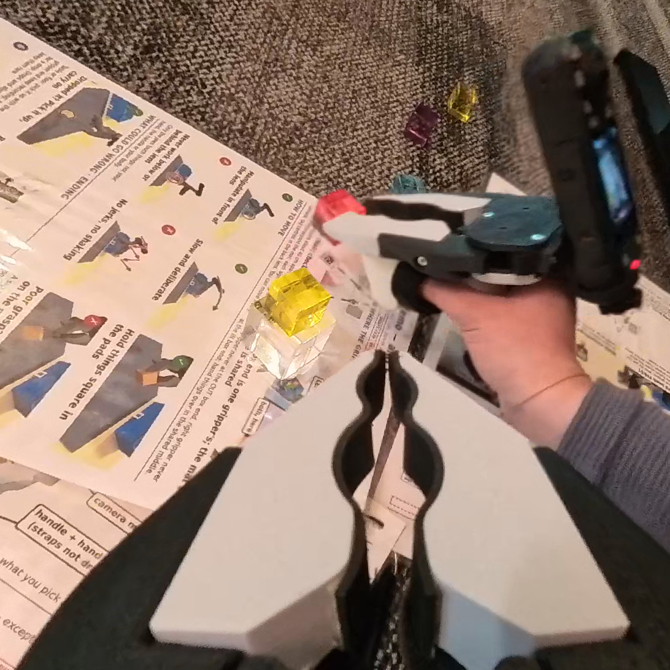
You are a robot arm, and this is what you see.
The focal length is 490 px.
[request] Which is closest to the camera between the small yellow cube at x=462, y=104 and point x=317, y=616?
[reply] point x=317, y=616
[request] Which is closest to the camera between the red cube at x=333, y=205 and point x=572, y=251?
[reply] point x=572, y=251
[request] Which is closest to the camera between point x=273, y=308 and point x=611, y=10?
[reply] point x=273, y=308
[request] Which is closest to the camera between point x=90, y=180 and point x=443, y=59?
[reply] point x=90, y=180
[request] What's the distance between the small yellow cube at x=462, y=104 and point x=317, y=616, in mm?
[reply] 633
